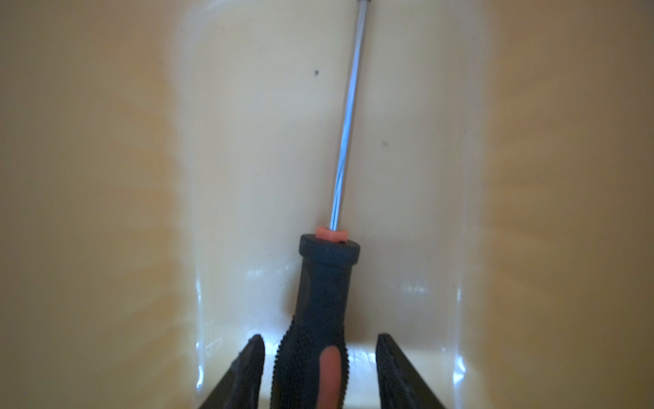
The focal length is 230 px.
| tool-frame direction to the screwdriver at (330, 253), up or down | up |
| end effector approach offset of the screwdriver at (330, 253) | 13 mm |
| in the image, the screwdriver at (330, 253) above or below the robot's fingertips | above |
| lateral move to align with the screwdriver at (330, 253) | 5 mm right |
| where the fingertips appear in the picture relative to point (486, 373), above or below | above |
